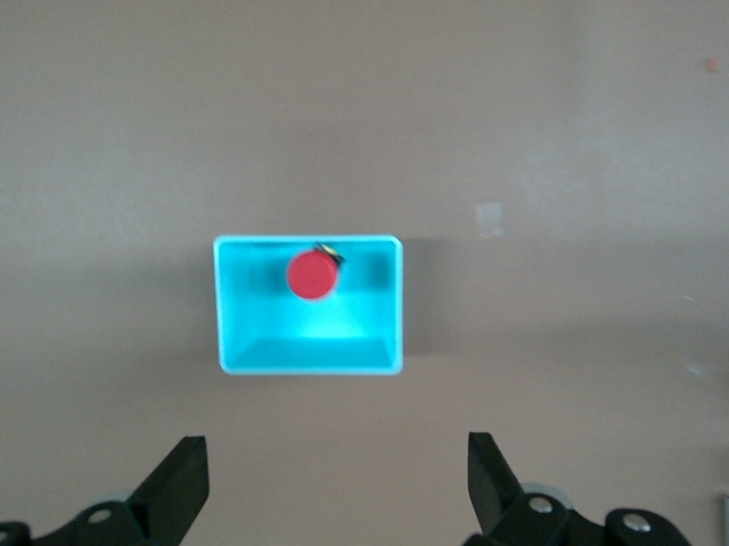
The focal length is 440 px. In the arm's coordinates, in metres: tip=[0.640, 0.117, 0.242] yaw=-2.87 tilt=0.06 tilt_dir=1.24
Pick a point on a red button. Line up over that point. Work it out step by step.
Red button: at (312, 273)
Where the gripper would land: (365, 309)
Gap right in the picture: about -0.037 m
Gap up in the picture: about 0.043 m
Picture right, in the arm's axes = (cos(yaw), sin(yaw)) = (cos(-2.87), sin(-2.87)) = (-0.963, -0.268)
Picture up, in the arm's axes = (-sin(yaw), cos(yaw)) = (0.268, -0.963)
Move = gap right * picture right + gap up * picture up = -0.037 * (-0.963, -0.268) + 0.043 * (0.268, -0.963) = (0.047, -0.031) m
Goal = tip + move = (0.640, 0.117) + (0.047, -0.031) = (0.687, 0.086) m
Distance to move = sqrt(0.047^2 + (-0.031)^2) = 0.056 m
Lined up already (within 0.02 m)? 0.056 >= 0.02, so no
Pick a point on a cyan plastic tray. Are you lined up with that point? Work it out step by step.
Cyan plastic tray: at (279, 332)
Where the gripper would land: (365, 309)
Gap right in the picture: about -0.082 m
Gap up in the picture: about -0.021 m
Picture right, in the arm's axes = (cos(yaw), sin(yaw)) = (cos(-2.87), sin(-2.87)) = (-0.963, -0.268)
Picture up, in the arm's axes = (-sin(yaw), cos(yaw)) = (0.268, -0.963)
Move = gap right * picture right + gap up * picture up = -0.082 * (-0.963, -0.268) + (-0.021) * (0.268, -0.963) = (0.073, 0.042) m
Goal = tip + move = (0.640, 0.117) + (0.073, 0.042) = (0.713, 0.159) m
Distance to move = sqrt(0.073^2 + 0.042^2) = 0.084 m
Lined up (within 0.02 m)? 0.084 >= 0.02, so no
